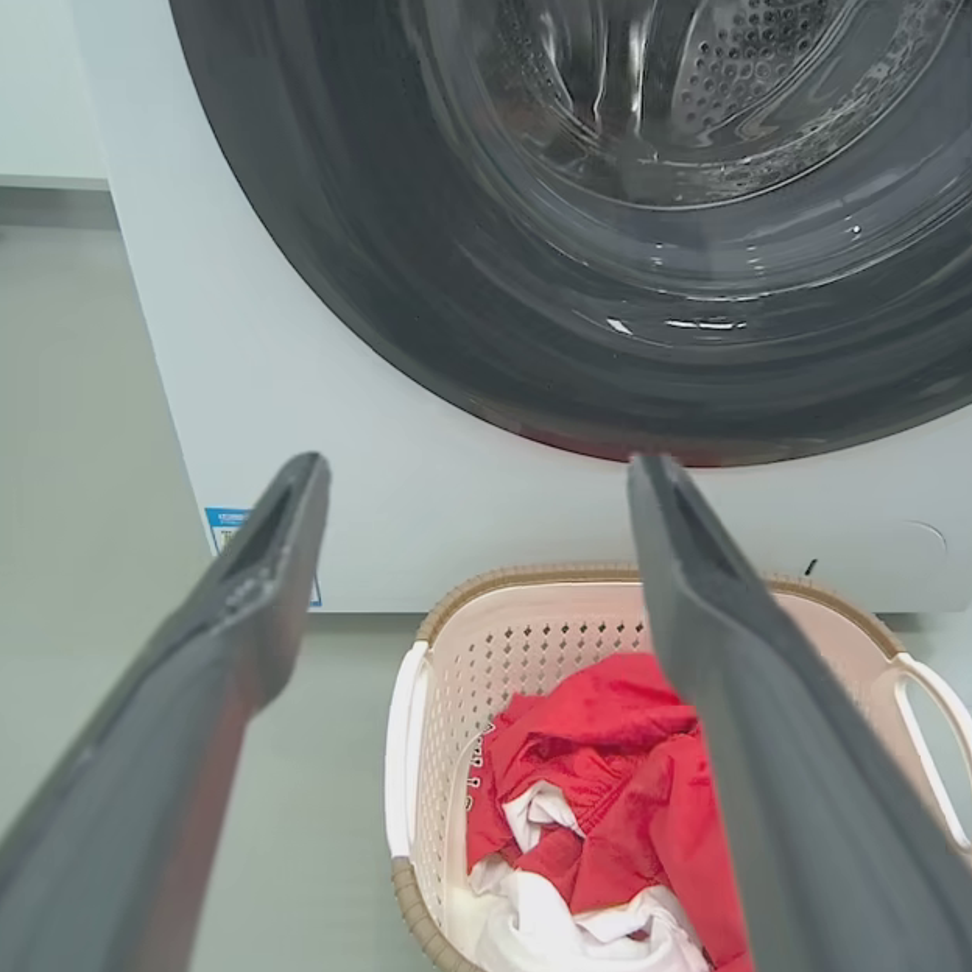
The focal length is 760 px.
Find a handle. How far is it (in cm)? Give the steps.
Location: (413, 678)
Endpoints: (393, 857), (413, 645)
Span in the image = sqrt((413 - 393)^2 + (857 - 645)^2) = 213 px
Physical span ≈ 11.0 cm
Distance = focal length * physical span / span in the image = 760 * 11.0 / 213 = 39.2 cm
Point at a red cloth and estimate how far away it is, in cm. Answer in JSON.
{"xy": [600, 736], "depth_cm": 44.7}
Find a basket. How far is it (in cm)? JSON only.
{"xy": [530, 623], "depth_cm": 48.5}
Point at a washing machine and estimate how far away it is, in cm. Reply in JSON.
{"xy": [711, 159], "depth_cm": 39.4}
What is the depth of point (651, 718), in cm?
44.6
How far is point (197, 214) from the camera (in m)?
0.372
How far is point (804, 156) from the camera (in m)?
0.394
